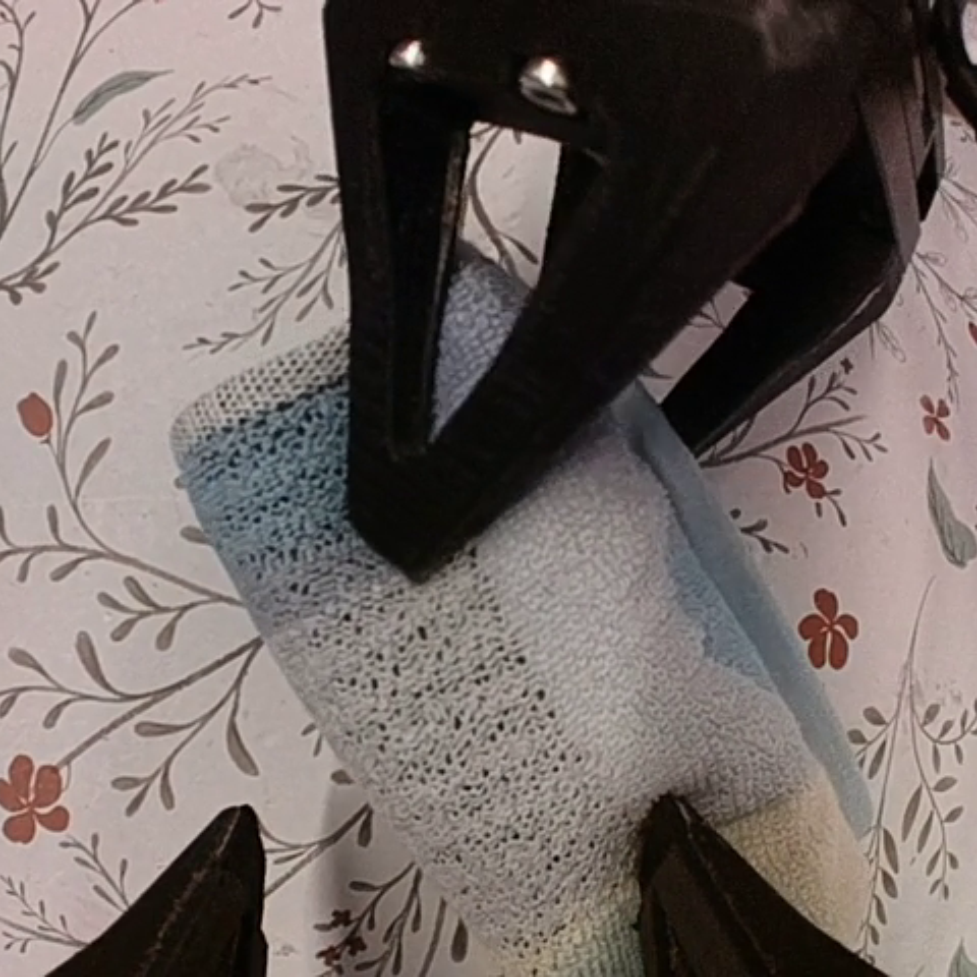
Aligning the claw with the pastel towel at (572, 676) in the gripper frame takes 1 inch right and 1 inch up.
